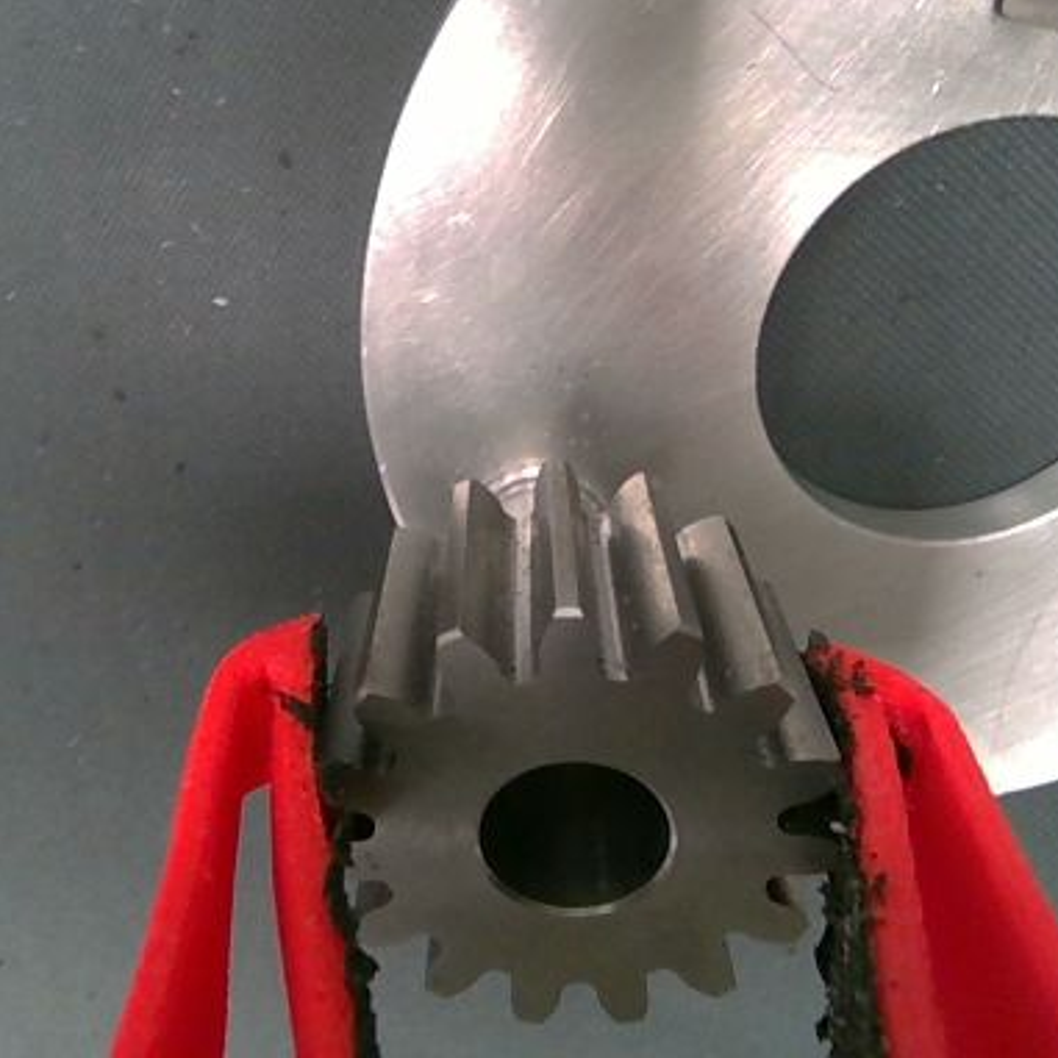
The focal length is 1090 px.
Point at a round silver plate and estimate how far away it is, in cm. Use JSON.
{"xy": [720, 15], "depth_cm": 10.8}
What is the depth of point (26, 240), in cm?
12.1
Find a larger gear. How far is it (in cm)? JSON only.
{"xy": [590, 723], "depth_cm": 8.0}
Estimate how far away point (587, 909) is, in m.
0.09
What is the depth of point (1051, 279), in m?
0.13
